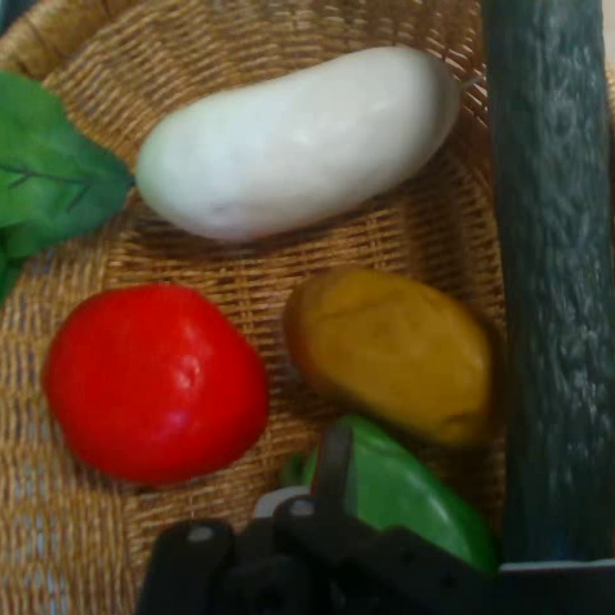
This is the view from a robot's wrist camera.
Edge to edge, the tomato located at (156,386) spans 7.0 cm.
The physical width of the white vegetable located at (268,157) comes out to 5.5 cm.
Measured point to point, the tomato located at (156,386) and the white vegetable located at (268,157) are 9.1 cm apart.
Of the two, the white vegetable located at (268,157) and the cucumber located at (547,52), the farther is the white vegetable.
